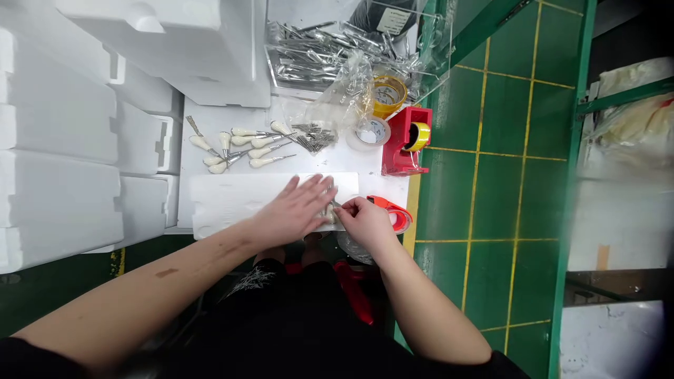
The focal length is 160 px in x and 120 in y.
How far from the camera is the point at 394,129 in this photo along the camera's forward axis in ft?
1.409

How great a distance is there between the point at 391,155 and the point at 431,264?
0.490 m

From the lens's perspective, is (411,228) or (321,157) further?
(411,228)

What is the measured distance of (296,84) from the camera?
40.9 centimetres

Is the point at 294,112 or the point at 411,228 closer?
the point at 294,112

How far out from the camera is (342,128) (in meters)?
0.371

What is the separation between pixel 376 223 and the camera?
25.7 centimetres

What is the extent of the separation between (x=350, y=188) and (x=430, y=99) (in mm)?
473

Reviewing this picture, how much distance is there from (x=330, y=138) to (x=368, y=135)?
110 mm

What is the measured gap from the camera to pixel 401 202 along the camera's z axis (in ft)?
1.628

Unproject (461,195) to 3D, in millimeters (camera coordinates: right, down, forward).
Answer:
(428, 28, 548)

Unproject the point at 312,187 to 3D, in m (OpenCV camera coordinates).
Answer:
(-0.037, -0.004, 0.281)

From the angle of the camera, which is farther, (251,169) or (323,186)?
(251,169)

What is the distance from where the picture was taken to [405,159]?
428 millimetres

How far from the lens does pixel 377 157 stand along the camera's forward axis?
1.541 ft

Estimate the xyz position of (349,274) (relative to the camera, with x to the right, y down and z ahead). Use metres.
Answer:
(0.095, 0.716, 1.030)

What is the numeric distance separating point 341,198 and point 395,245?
156mm

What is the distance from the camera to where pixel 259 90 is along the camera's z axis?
33.1 cm

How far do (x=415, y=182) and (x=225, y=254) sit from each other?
1.658 ft

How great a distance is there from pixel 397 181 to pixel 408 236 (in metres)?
0.233

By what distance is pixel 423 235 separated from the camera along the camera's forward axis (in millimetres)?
530
